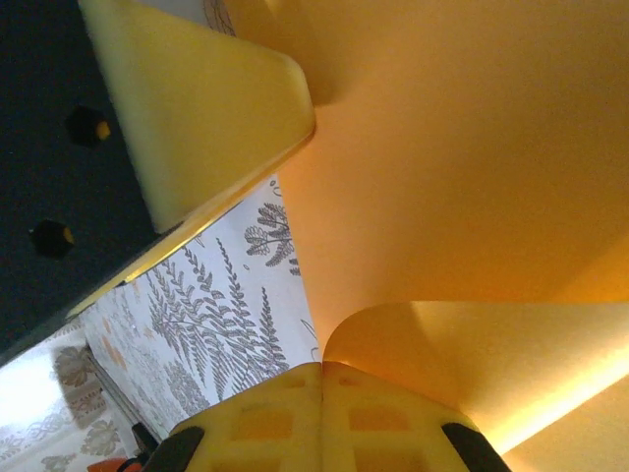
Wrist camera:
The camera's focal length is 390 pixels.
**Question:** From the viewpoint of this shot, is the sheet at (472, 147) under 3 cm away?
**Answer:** No.

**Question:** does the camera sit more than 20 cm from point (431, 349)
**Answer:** No.

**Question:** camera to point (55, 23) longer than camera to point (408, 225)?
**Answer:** No.

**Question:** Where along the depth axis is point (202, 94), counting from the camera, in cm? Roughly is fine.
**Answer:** 6 cm.

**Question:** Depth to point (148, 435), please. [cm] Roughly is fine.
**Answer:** 42 cm.

